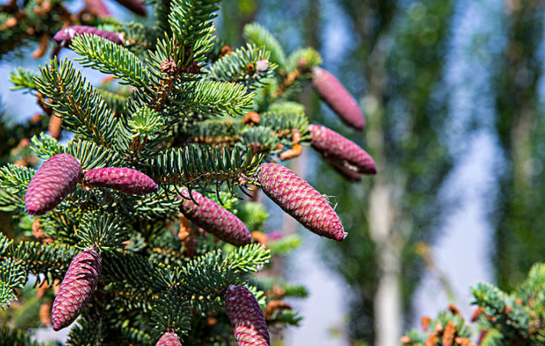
Q: how long the magenta pine cone seen at (300,200) in real life
A. 15 centimetres
B. 22 centimetres
C. 7 centimetres
D. 10 centimetres
A: C. 7 centimetres
Q: I'm curious how wide the magenta pine cone seen at (300,200) is.
A. 4 centimetres
B. 2 centimetres
A: B. 2 centimetres
